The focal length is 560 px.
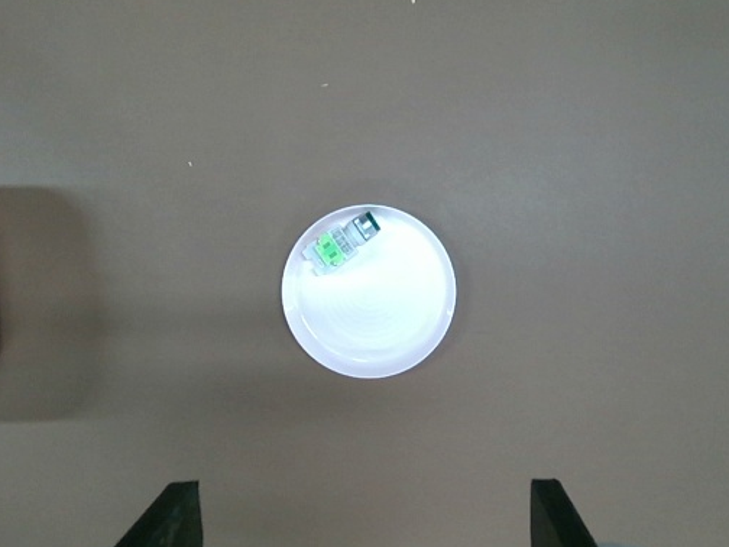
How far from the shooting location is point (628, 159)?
58.4 centimetres

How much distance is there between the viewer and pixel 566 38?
58.2 centimetres

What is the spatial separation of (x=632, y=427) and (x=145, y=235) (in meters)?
0.577

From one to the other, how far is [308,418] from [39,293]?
0.326m

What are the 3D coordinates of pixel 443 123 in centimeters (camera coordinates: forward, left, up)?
(59.6, -8.5, 16.0)

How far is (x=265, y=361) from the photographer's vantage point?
62.3 centimetres

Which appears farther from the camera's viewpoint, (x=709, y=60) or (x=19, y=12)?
(x=19, y=12)

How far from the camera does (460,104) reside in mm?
593

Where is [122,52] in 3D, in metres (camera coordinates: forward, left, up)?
(0.614, 0.256, 0.234)

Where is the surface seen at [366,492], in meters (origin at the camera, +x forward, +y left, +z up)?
(0.623, -0.003, -0.246)

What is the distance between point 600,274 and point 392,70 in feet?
1.029

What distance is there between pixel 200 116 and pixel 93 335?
0.875ft

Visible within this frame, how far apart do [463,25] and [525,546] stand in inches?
22.75

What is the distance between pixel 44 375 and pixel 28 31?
0.371 metres

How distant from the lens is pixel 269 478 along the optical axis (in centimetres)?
63.0

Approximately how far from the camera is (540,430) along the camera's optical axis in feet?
1.991

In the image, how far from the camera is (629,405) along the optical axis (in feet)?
1.964

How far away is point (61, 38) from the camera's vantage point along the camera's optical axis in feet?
2.025

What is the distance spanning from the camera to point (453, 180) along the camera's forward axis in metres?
0.598

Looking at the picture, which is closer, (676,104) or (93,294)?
(676,104)
